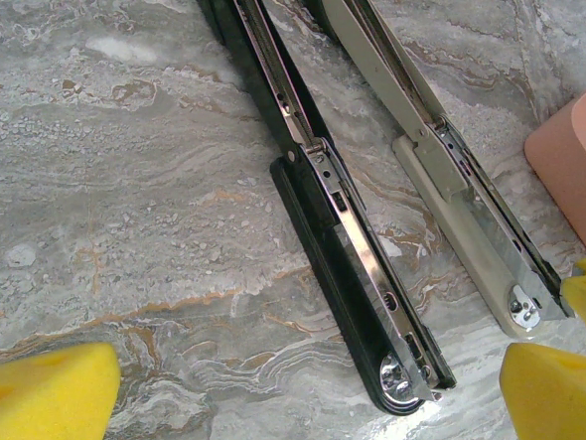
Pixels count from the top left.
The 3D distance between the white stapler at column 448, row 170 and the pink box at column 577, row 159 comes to 4.0 inches.
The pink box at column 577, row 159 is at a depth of 9.9 inches.
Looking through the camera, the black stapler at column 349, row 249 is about 7.6 inches away.
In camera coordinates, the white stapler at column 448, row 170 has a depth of 8.9 inches.
